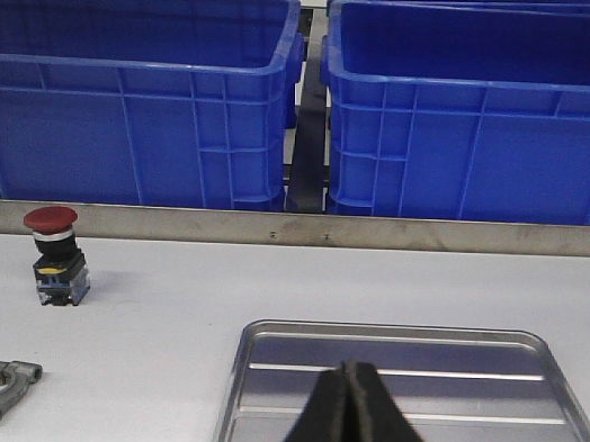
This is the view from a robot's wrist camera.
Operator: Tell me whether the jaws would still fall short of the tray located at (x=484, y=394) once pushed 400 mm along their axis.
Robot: no
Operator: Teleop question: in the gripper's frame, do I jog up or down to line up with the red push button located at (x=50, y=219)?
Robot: down
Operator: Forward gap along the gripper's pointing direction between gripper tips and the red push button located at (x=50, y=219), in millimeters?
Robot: about 319 mm
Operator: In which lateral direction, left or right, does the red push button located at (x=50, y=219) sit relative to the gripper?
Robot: left
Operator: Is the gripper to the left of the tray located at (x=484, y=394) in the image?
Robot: yes
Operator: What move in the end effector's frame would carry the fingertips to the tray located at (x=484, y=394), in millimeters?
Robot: 98 mm to the right / 156 mm down / 235 mm forward
